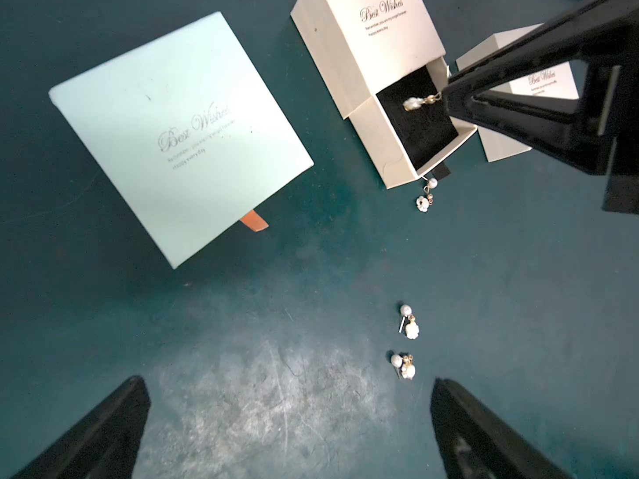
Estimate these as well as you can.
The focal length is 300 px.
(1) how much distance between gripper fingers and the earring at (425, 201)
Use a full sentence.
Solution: The separation between the fingertips and the earring at (425, 201) measures 19.0 centimeters.
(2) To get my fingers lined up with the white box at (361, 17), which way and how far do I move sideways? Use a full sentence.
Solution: In the left-right direction, the white box at (361, 17) is displaced from the claw by 4.4 centimeters right.
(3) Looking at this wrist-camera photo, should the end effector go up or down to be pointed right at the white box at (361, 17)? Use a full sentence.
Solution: From the wrist cam's viewpoint, getting the tool on the white box at (361, 17) means going up.
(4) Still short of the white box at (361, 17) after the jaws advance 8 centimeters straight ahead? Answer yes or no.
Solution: Yes
